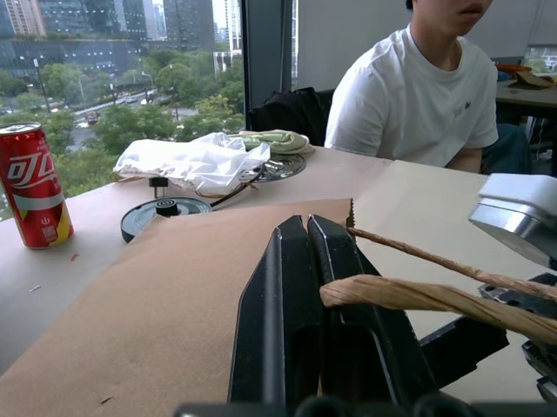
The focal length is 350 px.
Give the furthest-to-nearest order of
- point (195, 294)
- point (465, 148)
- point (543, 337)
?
point (465, 148), point (195, 294), point (543, 337)

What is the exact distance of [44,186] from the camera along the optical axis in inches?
15.91

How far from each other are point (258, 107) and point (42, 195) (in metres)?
0.70

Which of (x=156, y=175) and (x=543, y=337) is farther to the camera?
(x=156, y=175)

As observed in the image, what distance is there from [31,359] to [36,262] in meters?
0.31

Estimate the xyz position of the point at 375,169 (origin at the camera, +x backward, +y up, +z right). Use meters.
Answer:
(-0.679, 0.087, 0.194)

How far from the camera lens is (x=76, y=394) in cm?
12.7

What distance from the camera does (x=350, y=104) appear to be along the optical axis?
2.827 feet

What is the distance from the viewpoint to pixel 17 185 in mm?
389

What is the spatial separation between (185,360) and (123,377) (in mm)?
26

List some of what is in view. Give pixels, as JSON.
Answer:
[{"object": "cord handle", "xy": [408, 294]}]

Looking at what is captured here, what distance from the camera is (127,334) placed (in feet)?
0.50

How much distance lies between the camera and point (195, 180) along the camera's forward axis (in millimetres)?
525

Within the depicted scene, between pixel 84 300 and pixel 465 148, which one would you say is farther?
pixel 465 148

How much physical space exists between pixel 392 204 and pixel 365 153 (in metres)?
0.39

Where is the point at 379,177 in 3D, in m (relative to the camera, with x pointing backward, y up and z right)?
(-0.632, 0.066, 0.189)

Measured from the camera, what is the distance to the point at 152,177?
53.4 centimetres

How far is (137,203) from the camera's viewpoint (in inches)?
20.52
